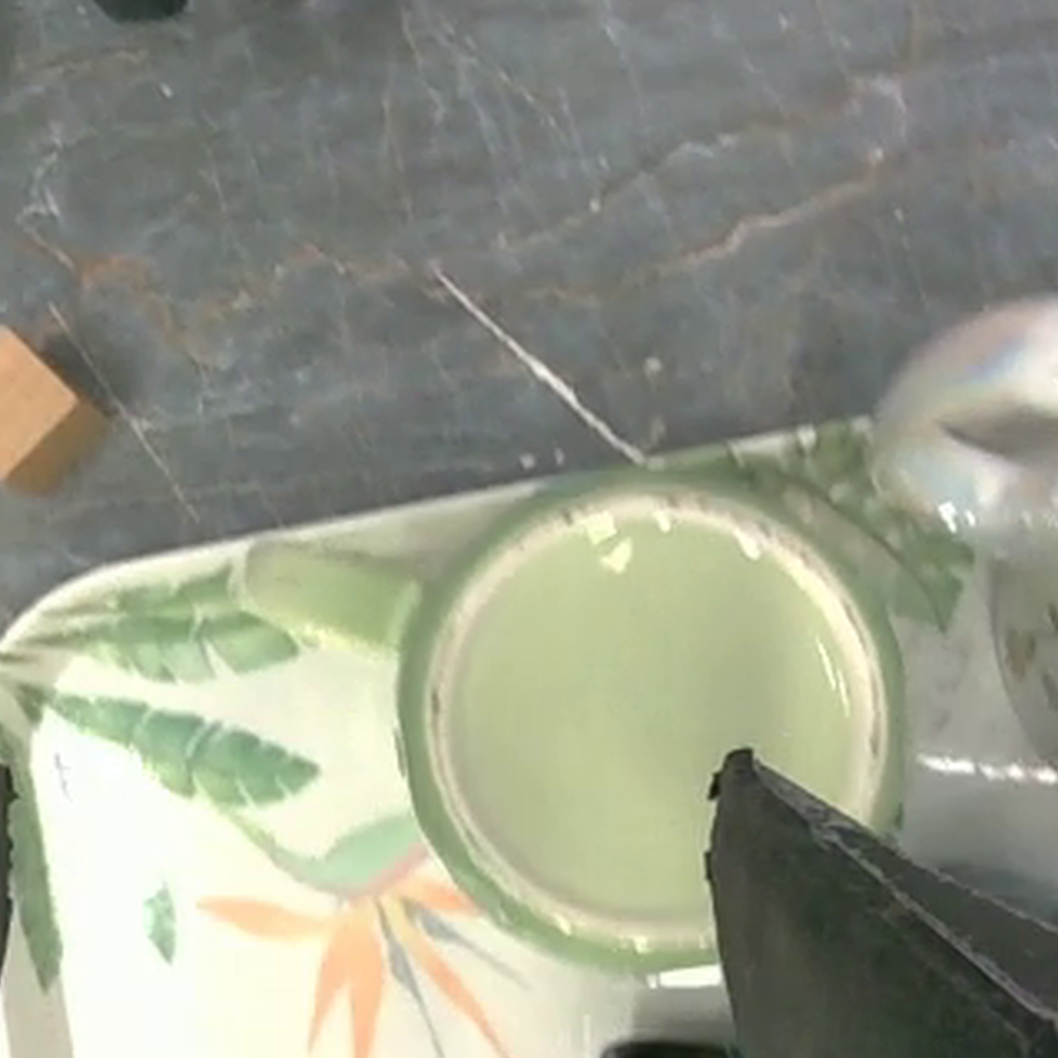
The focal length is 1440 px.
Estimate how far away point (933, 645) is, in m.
0.306
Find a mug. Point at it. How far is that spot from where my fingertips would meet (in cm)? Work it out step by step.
Where the fingertips would meet: at (359, 796), depth ≈ 15.0 cm
Mug: at (648, 631), depth ≈ 22.4 cm
Forward = object depth − fingertip depth = 22.4 − 15.0 = 7.4 cm
Right of the fingertips ≈ 4.4 cm
Down from the fingertips ≈ -1.7 cm
Total distance = √(forward² + right² + down²) = √(7.4² + 4.4² + (-1.7)²) = 8.8 cm
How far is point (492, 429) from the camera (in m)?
0.324
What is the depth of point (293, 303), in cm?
32.9
